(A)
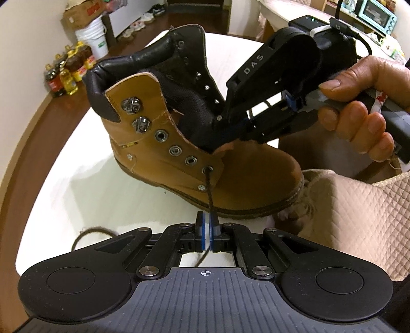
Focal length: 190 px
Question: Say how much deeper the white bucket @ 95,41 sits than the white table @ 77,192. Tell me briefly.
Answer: About 1081 millimetres further away.

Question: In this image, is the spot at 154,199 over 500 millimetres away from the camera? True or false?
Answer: false

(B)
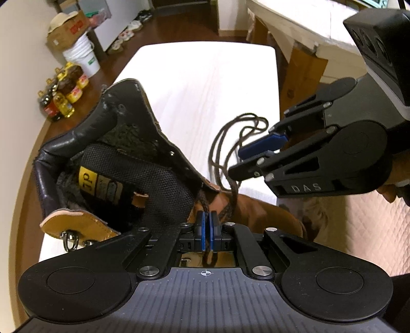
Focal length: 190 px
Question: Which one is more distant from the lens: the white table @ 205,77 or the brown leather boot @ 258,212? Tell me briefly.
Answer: The white table.

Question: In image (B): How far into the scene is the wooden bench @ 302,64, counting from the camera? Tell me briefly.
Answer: Looks like 426 millimetres.

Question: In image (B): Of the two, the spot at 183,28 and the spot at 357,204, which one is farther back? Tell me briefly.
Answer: The spot at 183,28, by depth.

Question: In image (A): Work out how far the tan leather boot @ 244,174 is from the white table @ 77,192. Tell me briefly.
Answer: They're about 270 millimetres apart.

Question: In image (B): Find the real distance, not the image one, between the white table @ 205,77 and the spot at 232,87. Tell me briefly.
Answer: ~70 millimetres

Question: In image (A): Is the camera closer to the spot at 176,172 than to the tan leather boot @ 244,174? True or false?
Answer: true

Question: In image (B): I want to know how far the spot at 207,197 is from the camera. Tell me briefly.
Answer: 192 millimetres from the camera.

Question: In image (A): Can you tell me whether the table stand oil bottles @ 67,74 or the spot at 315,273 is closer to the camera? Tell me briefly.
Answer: I'd say the spot at 315,273.

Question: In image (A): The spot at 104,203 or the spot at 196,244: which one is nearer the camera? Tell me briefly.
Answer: That would be the spot at 196,244.

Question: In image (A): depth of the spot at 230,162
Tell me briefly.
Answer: The spot at 230,162 sits about 237 millimetres away.

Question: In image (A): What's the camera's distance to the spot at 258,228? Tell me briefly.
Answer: Somewhere near 255 millimetres.

